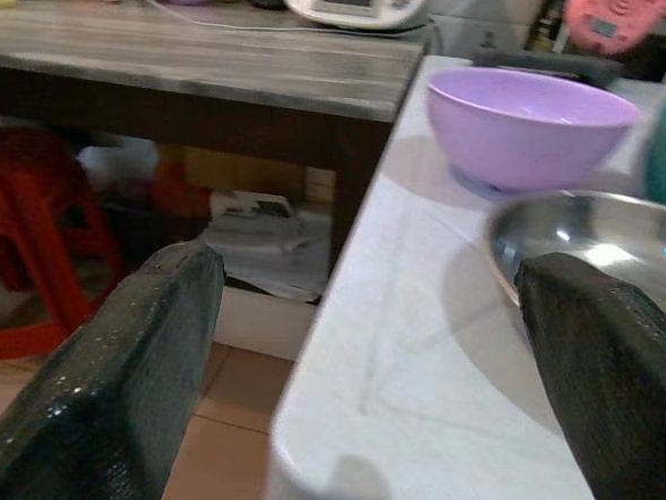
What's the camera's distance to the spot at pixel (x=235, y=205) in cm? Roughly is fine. about 117 centimetres
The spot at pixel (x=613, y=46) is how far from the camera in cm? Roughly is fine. about 67 centimetres
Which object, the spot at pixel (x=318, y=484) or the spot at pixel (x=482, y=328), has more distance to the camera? the spot at pixel (x=482, y=328)
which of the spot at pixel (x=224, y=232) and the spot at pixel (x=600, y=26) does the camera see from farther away the spot at pixel (x=224, y=232)
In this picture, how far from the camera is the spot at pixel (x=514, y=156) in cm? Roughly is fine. about 29 centimetres
